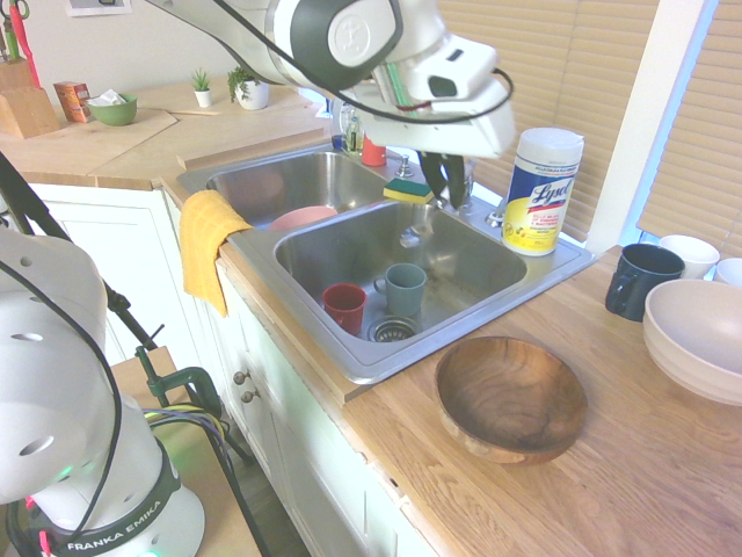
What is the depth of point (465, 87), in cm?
44.6
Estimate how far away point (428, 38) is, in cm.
45.2
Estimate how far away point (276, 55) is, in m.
0.422
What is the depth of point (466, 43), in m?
0.468
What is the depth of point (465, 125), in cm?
49.9
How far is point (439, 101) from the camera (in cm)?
48.2
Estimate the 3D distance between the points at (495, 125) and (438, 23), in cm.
11.5
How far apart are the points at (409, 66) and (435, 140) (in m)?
0.103
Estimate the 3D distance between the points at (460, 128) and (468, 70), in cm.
7.2
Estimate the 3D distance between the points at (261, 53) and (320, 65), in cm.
8.3
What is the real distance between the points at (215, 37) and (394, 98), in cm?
18.8
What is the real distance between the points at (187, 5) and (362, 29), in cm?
15.5
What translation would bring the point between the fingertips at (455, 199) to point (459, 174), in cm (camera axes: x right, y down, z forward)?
-0.1, -2.5, -3.9
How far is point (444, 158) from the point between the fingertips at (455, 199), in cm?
7.9
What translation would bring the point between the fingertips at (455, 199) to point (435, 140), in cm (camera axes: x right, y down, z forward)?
-3.9, -5.4, -8.7
